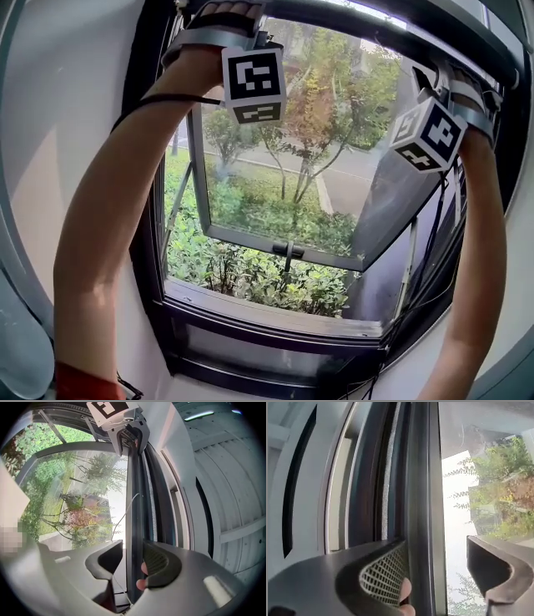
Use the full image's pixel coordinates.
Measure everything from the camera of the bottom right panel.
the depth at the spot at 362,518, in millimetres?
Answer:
~153 mm.
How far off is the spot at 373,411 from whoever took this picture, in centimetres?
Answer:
~15.5 cm.
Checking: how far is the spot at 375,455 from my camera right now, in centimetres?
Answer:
~15.3 cm.
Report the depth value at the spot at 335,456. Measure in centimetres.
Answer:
~22.5 cm.
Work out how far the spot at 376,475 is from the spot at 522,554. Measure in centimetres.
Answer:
~17.3 cm.
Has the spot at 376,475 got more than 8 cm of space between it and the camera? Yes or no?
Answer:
Yes.
